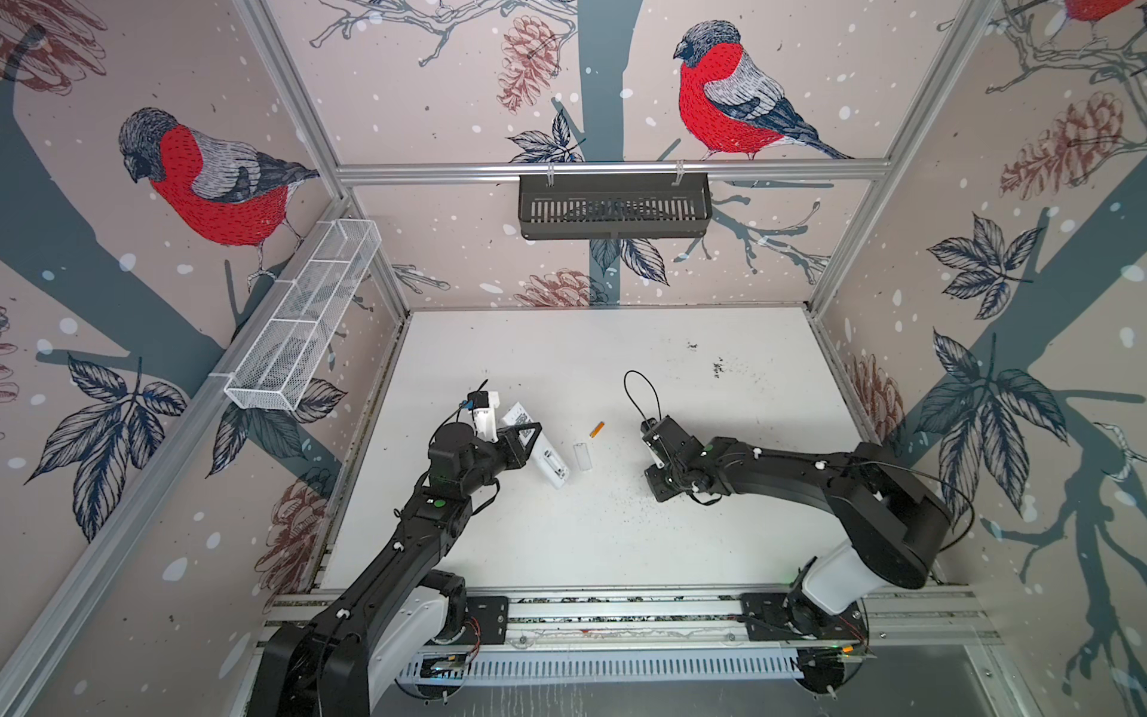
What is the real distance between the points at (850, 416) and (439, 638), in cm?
96.7
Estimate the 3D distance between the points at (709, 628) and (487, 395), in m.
0.55
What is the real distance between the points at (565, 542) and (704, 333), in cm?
66.1
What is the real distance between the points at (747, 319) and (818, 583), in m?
0.75
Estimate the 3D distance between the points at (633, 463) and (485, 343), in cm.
52.0
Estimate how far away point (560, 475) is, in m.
0.83
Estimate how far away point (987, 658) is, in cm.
70.5
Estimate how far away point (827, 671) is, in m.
0.72
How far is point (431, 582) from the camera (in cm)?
66.0
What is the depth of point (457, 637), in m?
0.72
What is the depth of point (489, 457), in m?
0.72
